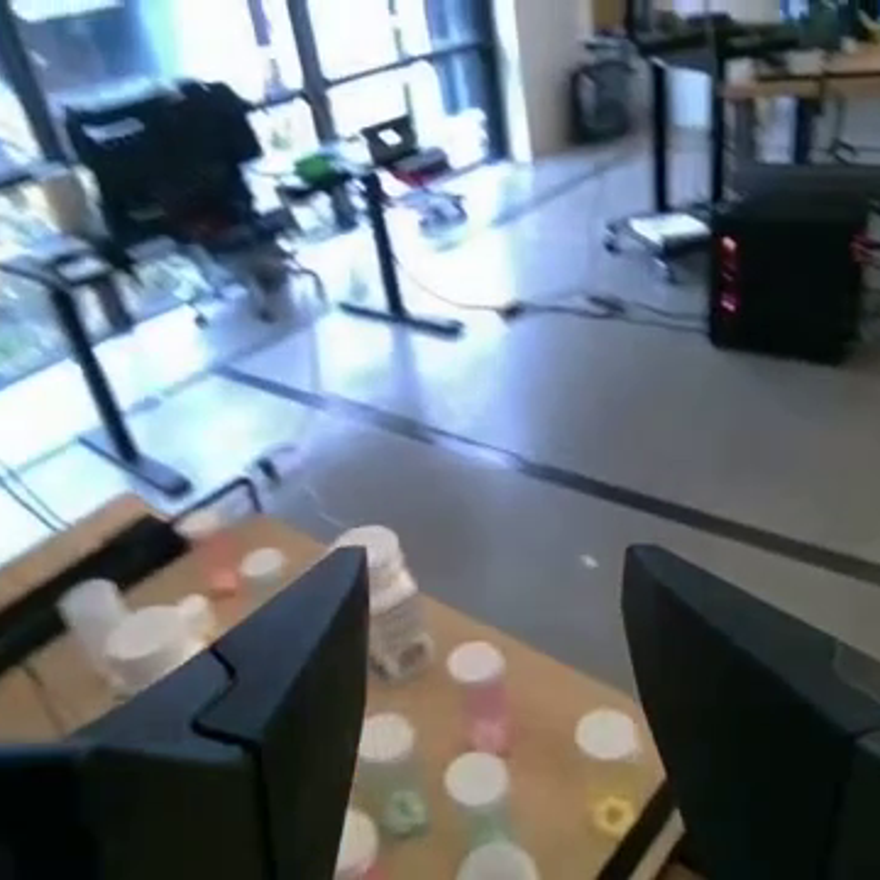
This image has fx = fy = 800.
TCP correction for the white cap at x=605, y=732 ... Right by 6.2 centimetres, down by 18.0 centimetres
fingers to the white cap at x=605, y=732 forward along the tool axis ... 17.8 centimetres
